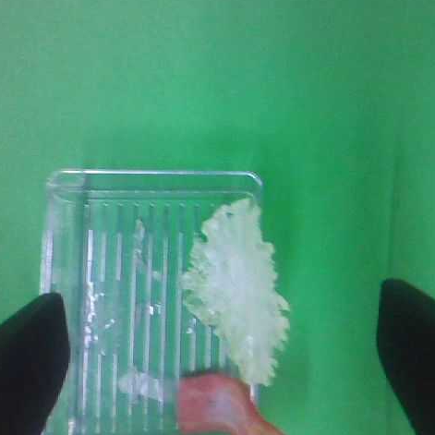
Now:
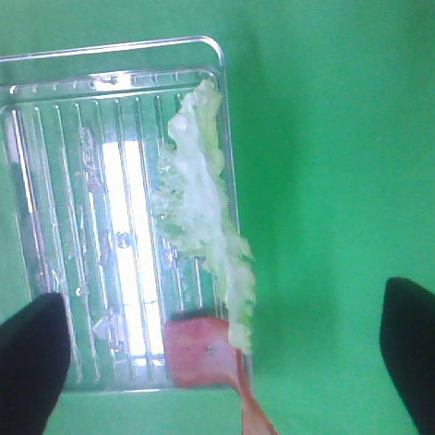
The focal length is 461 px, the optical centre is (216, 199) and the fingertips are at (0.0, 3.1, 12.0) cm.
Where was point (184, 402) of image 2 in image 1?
out of view
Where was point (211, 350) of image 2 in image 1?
[213, 402]
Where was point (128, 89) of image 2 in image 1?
[177, 196]
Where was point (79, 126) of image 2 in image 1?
[136, 219]
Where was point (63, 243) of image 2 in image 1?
[105, 309]
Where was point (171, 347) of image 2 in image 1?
[181, 399]
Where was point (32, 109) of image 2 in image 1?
[102, 204]
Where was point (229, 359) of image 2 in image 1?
[228, 409]
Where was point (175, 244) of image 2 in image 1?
[196, 313]
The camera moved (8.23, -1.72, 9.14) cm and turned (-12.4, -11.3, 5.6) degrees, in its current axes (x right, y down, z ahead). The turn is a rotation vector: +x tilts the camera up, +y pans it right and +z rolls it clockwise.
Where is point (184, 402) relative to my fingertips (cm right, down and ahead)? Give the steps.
In image 1: out of view, so can't triangulate
Depth ≈ 28.4 cm
Right of the camera = (x − centre x) × depth / focal length = (184 − 216) × 28.4 / 461 = -2.0 cm
Down from the camera = (y − centre y) × depth / focal length = (402 − 199) × 28.4 / 461 = 12.5 cm
From the fingertips = (right, down, depth) − fingertips = (-2.0, 12.5, 28.4) − (0.0, 3.1, 12.0) = (-2.0, 9.4, 16.4) cm
If I closed now, would that point be between the fingertips? no
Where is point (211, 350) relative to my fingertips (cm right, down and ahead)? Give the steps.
In image 1: (213, 402)
Lens distortion: small
Without the rotation = (213, 402) rotated by (12.4, 11.3, -5.6) degrees = (317, 290)
Parallax in x = 317 − 211 = 106 px
Pixels from centre = 317 − 216 = 101 px
Depth = (focal length × move right − pixels from centre × move ahead) / parallax = (461 × 8.23 − 101 × 9.14) / 106 = (3794.03 − 923.14) / 106 = 2870.89 / 106 = 27.1 cm
Right of the camera = (x − centre x) × depth / focal length = (211 − 216) × 27.1 / 461 = -0.3 cm
Down from the camera = (y − centre y) × depth / focal length = (350 − 199) × 27.1 / 461 = 8.9 cm
From the fingertips = (right, down, depth) − fingertips = (-0.3, 8.9, 27.1) − (0.0, 3.1, 12.0) = (-0.3, 5.8, 15.1) cm
If I closed now, would that point be between the fingertips? no
